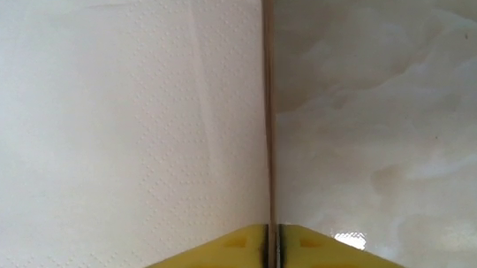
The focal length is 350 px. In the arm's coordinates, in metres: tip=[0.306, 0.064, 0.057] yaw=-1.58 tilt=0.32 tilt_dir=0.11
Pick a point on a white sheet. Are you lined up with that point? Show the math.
White sheet: pixel (128, 129)
Spot straight below the gripper: (279, 181)
Offset right in the image: about -0.060 m
Offset up in the image: about 0.021 m
Image right, in the arm's axes = (cos(yaw), sin(yaw)) = (cos(-1.58), sin(-1.58)) = (-0.009, -1.000)
Image up, in the arm's axes = (-sin(yaw), cos(yaw)) = (1.000, -0.009)
Move = offset right * image right + offset up * image up = -0.060 * (-0.009, -1.000) + 0.021 * (1.000, -0.009) = (0.022, 0.060) m
New position = tip + move = (0.306, 0.064) + (0.022, 0.060) = (0.328, 0.124) m
Distance to move = sqrt(0.022^2 + 0.060^2) = 0.064 m
Lined up (within 0.02 m)? 0.064 >= 0.02, so no
